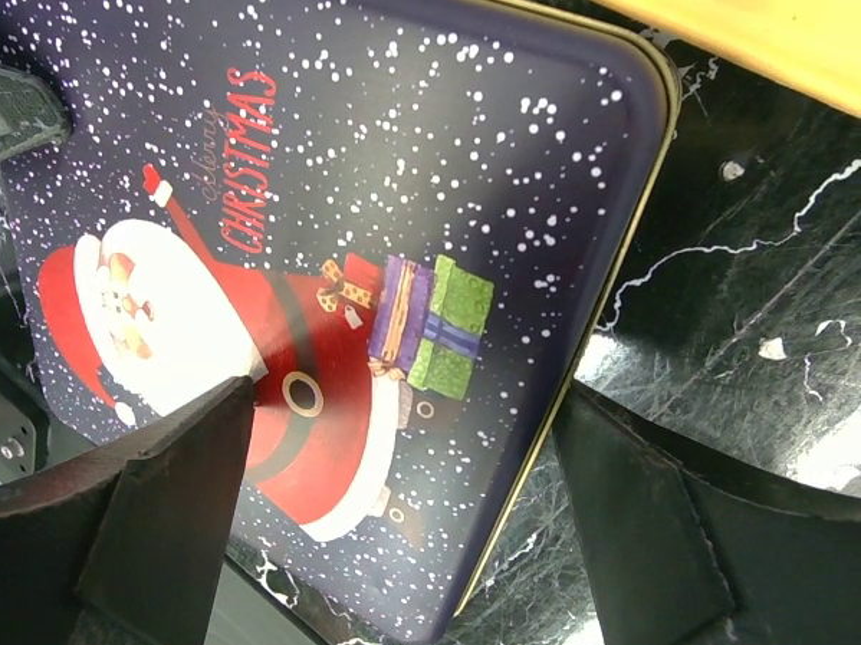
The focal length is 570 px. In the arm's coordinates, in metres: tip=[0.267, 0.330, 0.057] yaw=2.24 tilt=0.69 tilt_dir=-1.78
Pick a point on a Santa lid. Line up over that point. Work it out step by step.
Santa lid: at (71, 303)
Spot straight below the gripper: (400, 389)
Offset right in the picture ≈ -0.105 m
Offset up in the picture ≈ 0.014 m
Picture right, in the arm's axes = (cos(yaw), sin(yaw)) = (cos(2.24), sin(2.24)) = (-0.620, 0.784)
Picture up, in the arm's axes = (-sin(yaw), cos(yaw)) = (-0.784, -0.620)
Move = offset right × picture right + offset up × picture up = -0.105 × (-0.620, 0.784) + 0.014 × (-0.784, -0.620) = (0.054, -0.091) m
Goal = tip + move = (0.267, 0.330) + (0.054, -0.091) = (0.321, 0.239) m
Distance to move = √(0.054² + (-0.091)²) = 0.106 m
Lined up before the move (within 0.02 m)? 0.106 ≥ 0.02, so no
